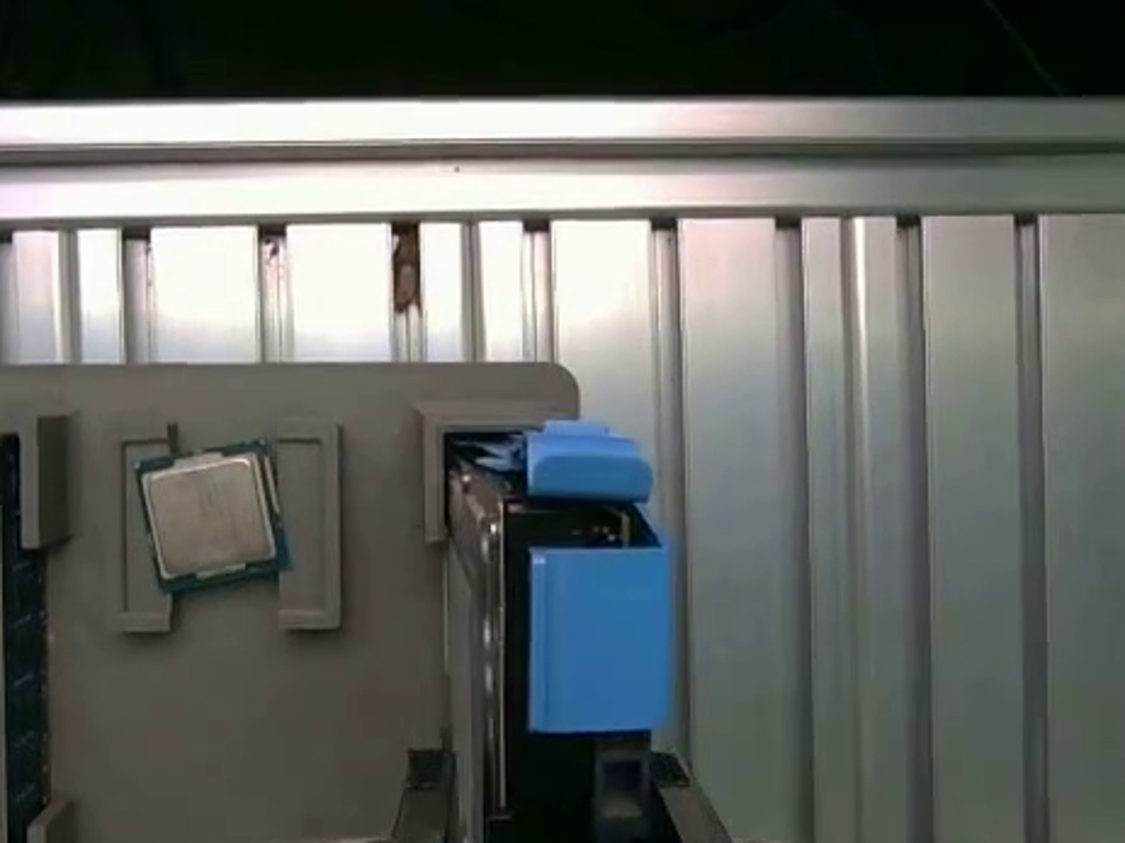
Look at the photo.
The physical width of the processor chip comes out to 0.036 m.
Relative to the camera, the grey holder block seen at [307, 443] sits at a depth of 0.279 m.
The camera sees the processor chip at a depth of 0.272 m.
